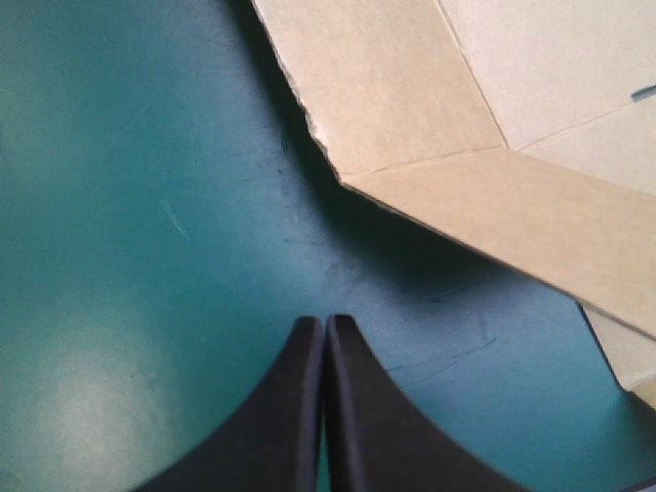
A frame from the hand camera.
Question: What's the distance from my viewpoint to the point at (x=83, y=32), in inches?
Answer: 8.7 in.

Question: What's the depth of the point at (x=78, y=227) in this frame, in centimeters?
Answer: 20.3 cm.

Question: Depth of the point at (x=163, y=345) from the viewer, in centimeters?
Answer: 19.4 cm.

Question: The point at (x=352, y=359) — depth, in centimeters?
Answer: 9.4 cm.

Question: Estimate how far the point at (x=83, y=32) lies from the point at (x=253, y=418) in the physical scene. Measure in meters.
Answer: 0.205 m.

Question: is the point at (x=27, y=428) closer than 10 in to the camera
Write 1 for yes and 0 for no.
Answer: 1

